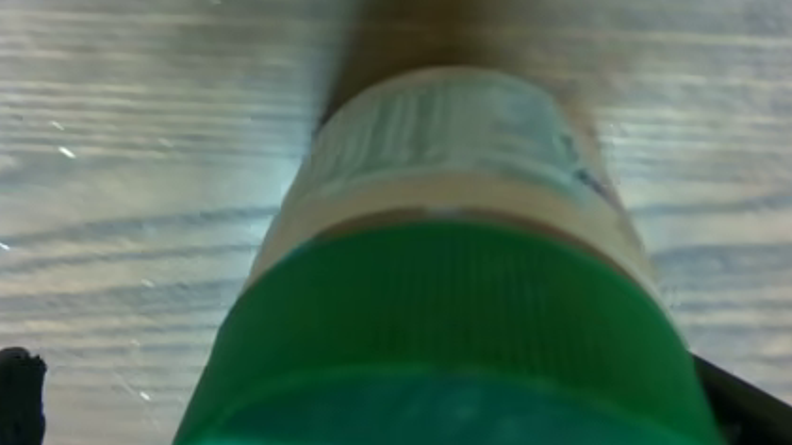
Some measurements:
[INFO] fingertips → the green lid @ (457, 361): 4.1 cm.
